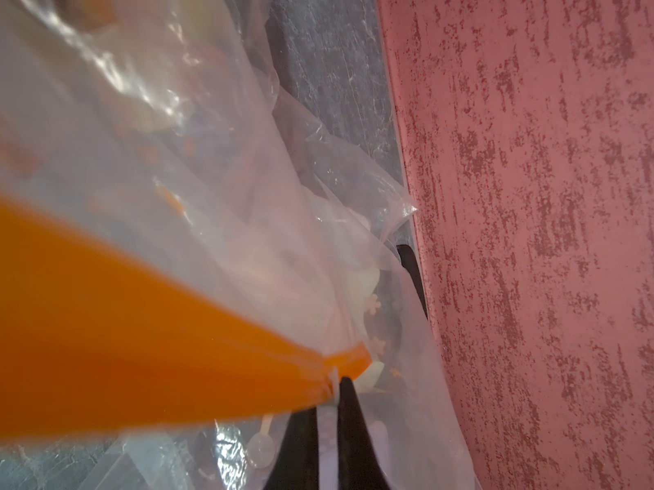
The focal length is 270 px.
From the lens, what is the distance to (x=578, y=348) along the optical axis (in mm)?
355

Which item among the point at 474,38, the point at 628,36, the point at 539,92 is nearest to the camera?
the point at 628,36

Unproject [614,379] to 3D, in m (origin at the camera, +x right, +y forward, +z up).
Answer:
(0.347, 0.331, -0.152)

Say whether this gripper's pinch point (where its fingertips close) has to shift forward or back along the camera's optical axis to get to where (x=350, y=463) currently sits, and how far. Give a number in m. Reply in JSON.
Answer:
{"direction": "back", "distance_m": 0.034}

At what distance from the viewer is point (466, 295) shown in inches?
18.12

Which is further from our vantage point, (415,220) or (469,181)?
(415,220)

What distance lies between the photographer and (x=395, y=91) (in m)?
0.50

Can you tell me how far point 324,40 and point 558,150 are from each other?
0.35m

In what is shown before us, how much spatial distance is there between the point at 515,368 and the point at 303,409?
0.47m

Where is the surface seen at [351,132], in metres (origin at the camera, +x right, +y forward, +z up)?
(0.037, 0.419, 0.162)

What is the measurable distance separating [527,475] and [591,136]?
1.510 ft

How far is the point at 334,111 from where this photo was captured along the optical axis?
402 millimetres

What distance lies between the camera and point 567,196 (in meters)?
0.34

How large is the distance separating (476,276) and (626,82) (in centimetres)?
27.2

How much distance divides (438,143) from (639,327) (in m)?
0.34

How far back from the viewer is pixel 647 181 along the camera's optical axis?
0.947 ft

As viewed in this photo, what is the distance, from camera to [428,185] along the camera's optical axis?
0.49 metres

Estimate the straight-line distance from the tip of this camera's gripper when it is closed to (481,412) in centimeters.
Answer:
50.1

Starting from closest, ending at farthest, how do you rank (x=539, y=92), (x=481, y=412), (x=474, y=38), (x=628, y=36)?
1. (x=628, y=36)
2. (x=539, y=92)
3. (x=474, y=38)
4. (x=481, y=412)

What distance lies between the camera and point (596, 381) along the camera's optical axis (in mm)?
345

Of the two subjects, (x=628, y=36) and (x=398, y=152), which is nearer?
(x=628, y=36)

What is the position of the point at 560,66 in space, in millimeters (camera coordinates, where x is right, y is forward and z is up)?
(286, 331, 204)

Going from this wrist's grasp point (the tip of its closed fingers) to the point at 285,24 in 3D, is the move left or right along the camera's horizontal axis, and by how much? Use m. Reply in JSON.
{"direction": "left", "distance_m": 0.056}

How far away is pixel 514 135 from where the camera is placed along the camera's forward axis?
1.236 ft

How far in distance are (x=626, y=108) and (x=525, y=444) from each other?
441 millimetres

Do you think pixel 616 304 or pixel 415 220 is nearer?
pixel 616 304

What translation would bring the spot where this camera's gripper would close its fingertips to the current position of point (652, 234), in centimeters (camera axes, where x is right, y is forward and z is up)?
(34.7, 19.5, 5.9)
